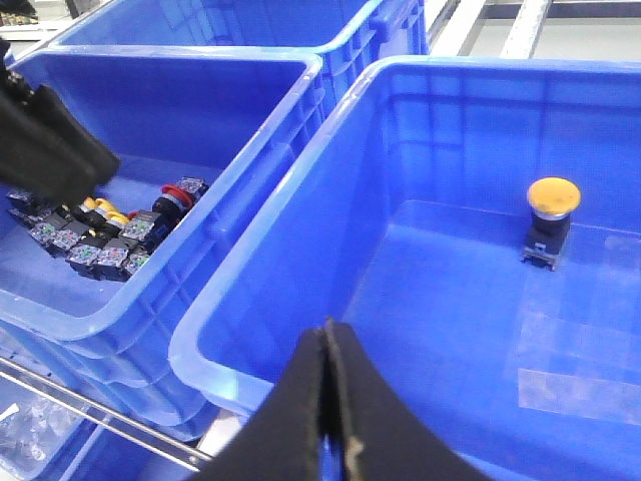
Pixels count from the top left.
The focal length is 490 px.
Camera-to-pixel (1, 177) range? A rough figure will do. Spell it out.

eleven inches

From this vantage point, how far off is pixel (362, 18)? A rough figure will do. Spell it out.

nineteen inches

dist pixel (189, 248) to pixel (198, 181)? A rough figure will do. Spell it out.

eleven inches

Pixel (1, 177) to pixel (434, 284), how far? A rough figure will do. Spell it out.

thirteen inches

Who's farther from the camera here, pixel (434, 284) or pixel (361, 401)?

pixel (434, 284)

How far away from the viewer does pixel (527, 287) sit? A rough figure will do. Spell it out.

sixteen inches

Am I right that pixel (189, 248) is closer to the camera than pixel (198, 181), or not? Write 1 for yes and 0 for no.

1

